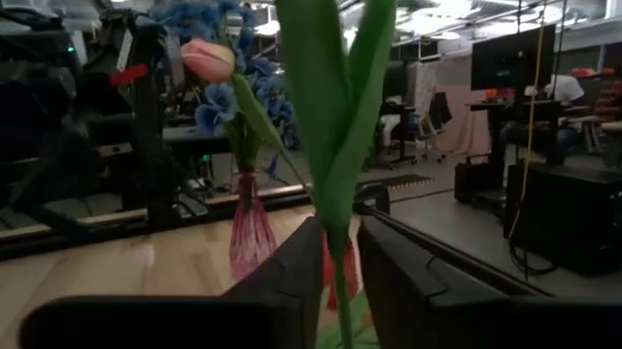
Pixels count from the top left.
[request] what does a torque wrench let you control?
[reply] How tightly a bolt is turned
[request] What is the range offset of the spot at (129, 265) behind the stem near (338, 255)? Use a full sentence.
[reply] The depth offset of the spot at (129, 265) relative to the stem near (338, 255) is 37.4 centimeters.
[request] Report the depth value at the spot at (58, 221). Use a full sentence.
[reply] The z-distance from the camera to the spot at (58, 221) is 55.0 centimeters.
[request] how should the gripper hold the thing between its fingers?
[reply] Close gently with low force and move slowly so the stem doesn't get crushed or bent.
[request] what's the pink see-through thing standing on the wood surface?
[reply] It's a pink vase with flowers in it.
[request] Are the camera and the spot at (76, 12) separated by more than 200 centimeters?
[reply] Yes
[request] How far does the spot at (76, 12) sit from the stem near (338, 255)? Use a full sentence.
[reply] The actual distance between the stem near (338, 255) and the spot at (76, 12) is close to 515.3 centimeters.
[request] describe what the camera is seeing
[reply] A black gripper is around a green stem over a wooden table, with a vase of flowers behind it and a workshop-like room with monitors in the background.
